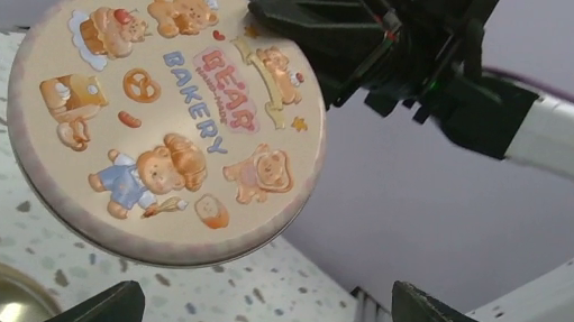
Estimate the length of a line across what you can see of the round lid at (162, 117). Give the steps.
Physical span ≈ 12.7 cm
Edges: (48, 14), (283, 227)
Apparent span = √((283 − 48)² + (227 − 14)²) = 317 px
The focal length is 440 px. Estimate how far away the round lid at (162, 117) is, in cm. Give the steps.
Distance from the camera = focal length × physical span ÷ apparent span = 440 × 12.7 ÷ 317 = 17.6 cm
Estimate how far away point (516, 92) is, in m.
0.325
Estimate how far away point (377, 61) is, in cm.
25.4
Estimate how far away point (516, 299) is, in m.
0.449
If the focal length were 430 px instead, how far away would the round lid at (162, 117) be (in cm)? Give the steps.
Distance from the camera = focal length × physical span ÷ apparent span = 430 × 12.7 ÷ 317 = 17.2 cm
